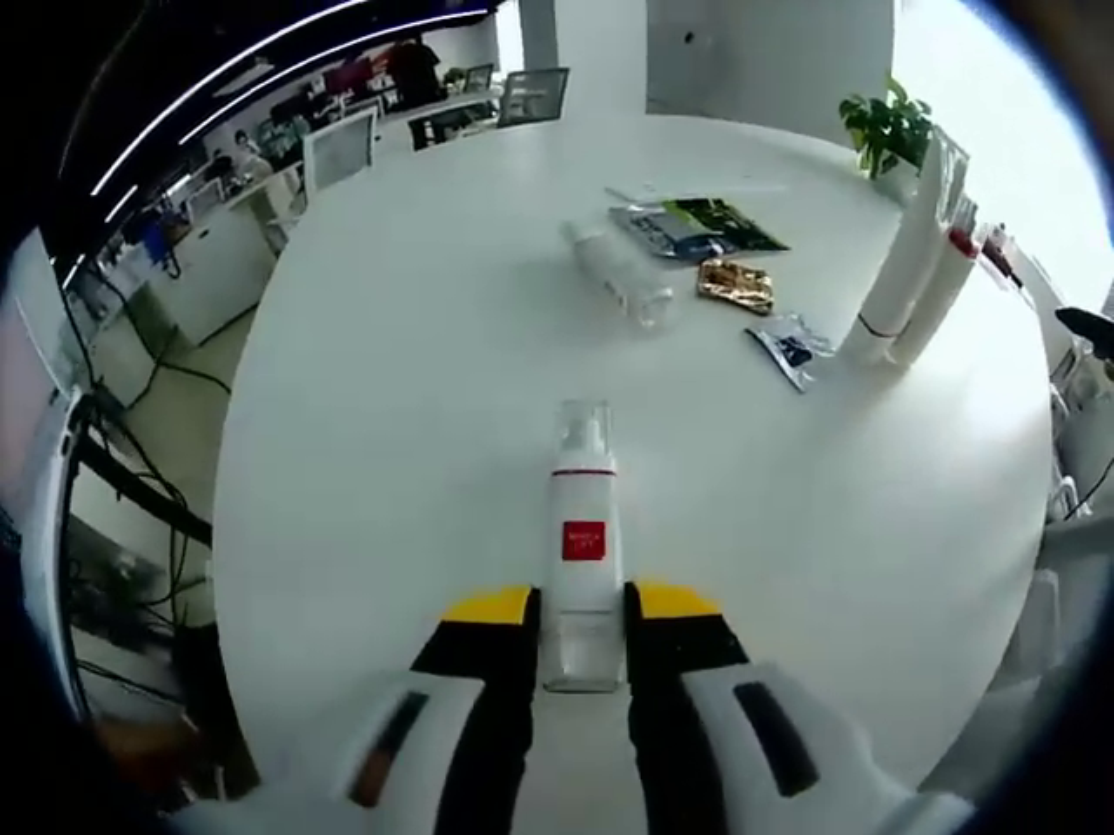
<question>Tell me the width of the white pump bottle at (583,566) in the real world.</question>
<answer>Maybe 2.3 cm.</answer>
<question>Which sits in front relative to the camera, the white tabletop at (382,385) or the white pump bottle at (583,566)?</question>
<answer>The white pump bottle is closest.</answer>
